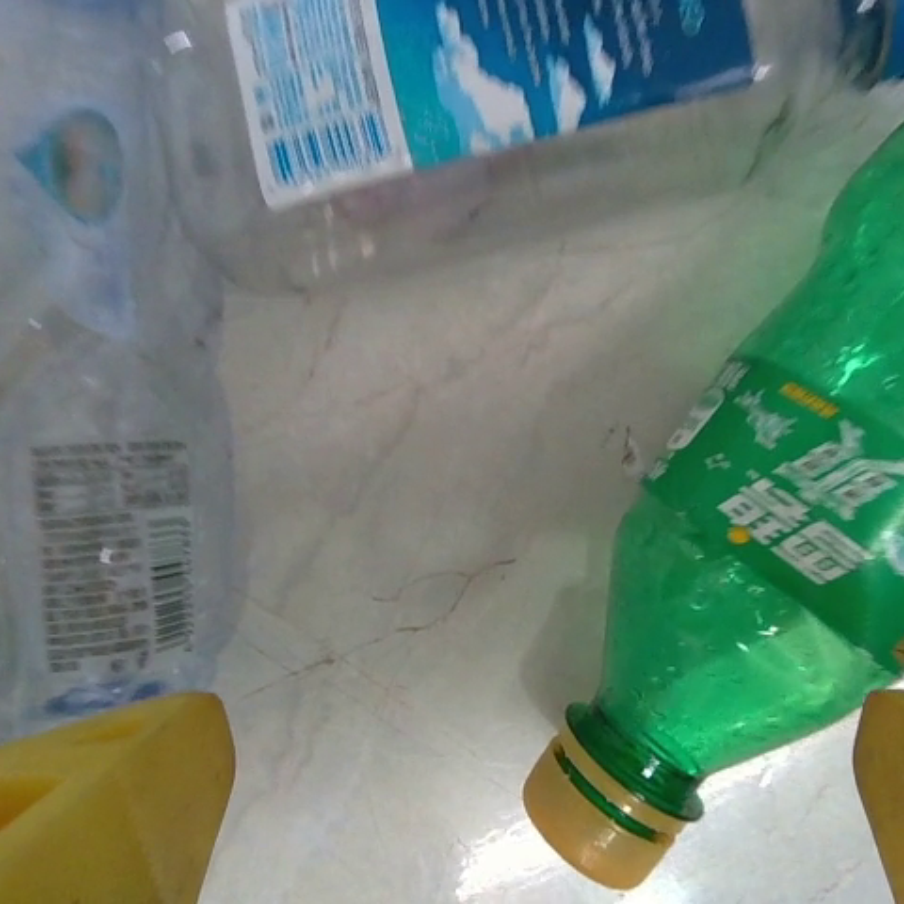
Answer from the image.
If the yellow cap near (607, 852) tows the green bottle near (857, 466) behind it, which way is the pair heading in the image, right or left? Answer in JSON.

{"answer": "left"}

Approaching the green bottle near (857, 466) to sweep it over to the yellow cap near (607, 852): come at it from the left or right, in camera terms? Answer in JSON.

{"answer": "right"}

